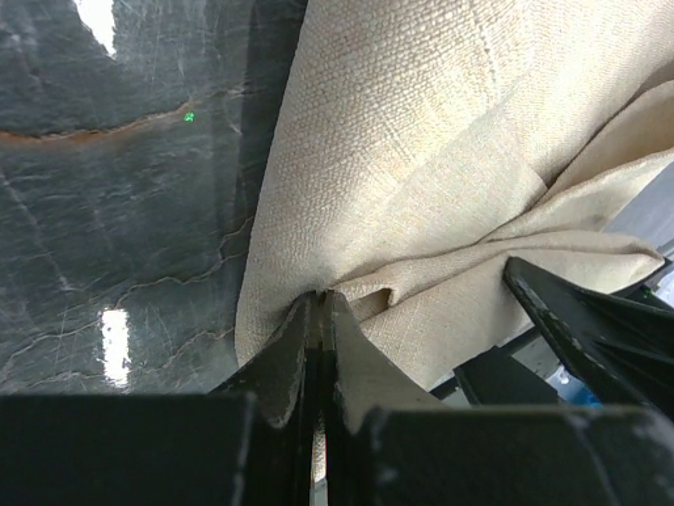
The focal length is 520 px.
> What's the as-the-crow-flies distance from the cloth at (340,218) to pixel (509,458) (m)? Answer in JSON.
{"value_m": 0.093}
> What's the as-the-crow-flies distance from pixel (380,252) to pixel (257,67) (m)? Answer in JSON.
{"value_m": 0.076}
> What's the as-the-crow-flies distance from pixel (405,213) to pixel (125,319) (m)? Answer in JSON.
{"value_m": 0.082}
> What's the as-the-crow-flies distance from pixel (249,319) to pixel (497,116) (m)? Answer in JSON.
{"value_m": 0.094}
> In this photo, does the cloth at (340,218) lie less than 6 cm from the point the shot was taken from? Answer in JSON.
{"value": false}
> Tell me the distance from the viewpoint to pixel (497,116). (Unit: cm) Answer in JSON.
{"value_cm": 15.3}
